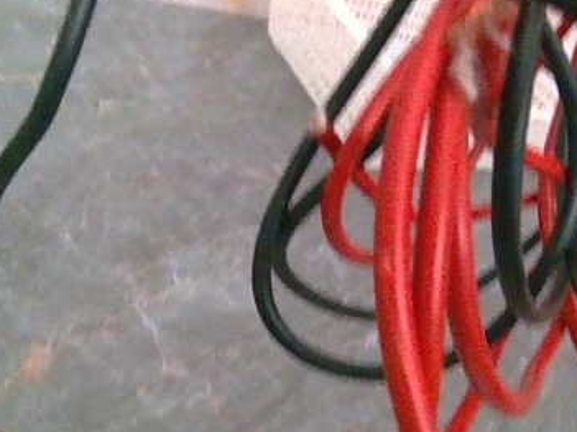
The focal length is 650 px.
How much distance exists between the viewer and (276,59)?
0.61 metres

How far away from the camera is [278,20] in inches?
23.34

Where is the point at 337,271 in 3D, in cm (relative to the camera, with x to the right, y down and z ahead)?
(3.4, 3.8, 44.2)

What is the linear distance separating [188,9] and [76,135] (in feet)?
0.76

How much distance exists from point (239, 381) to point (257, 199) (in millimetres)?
150

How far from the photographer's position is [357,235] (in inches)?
18.87

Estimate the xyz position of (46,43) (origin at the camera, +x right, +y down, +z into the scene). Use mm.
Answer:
(-173, -124, 477)

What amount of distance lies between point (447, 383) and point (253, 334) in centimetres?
13.4

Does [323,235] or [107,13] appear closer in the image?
[323,235]

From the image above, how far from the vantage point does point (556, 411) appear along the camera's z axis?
44.0cm

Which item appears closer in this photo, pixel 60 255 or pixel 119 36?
pixel 60 255

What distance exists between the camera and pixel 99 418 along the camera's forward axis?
302 mm

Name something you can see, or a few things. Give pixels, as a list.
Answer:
- cables [531,160]

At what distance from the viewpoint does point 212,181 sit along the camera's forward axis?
1.482ft

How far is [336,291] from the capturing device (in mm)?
428

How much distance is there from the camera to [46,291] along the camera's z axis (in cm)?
33.7

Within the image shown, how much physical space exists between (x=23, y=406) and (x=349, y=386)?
0.578 ft

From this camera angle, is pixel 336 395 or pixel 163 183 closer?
pixel 336 395
